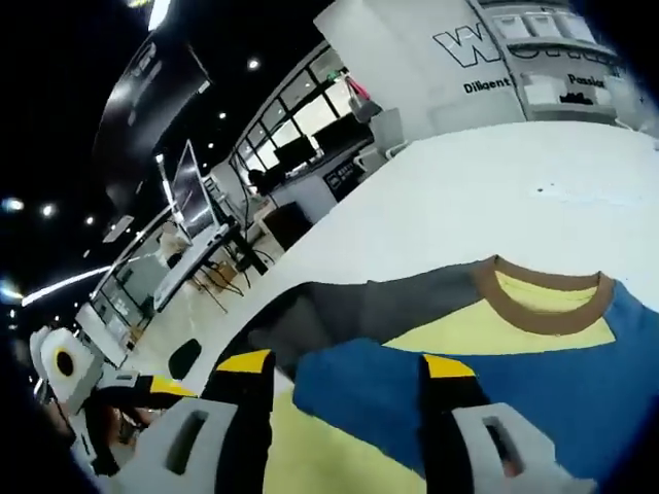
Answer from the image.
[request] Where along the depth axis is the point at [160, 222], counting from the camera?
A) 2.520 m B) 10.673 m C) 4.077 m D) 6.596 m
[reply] C
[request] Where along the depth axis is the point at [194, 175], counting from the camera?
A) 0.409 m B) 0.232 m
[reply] A
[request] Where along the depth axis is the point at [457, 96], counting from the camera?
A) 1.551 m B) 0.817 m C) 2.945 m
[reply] A
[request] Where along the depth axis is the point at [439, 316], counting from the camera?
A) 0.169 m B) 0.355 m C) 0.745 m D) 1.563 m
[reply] A
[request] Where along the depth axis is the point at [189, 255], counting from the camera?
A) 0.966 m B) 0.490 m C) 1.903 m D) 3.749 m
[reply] B
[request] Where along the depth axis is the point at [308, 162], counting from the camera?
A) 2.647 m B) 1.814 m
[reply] A
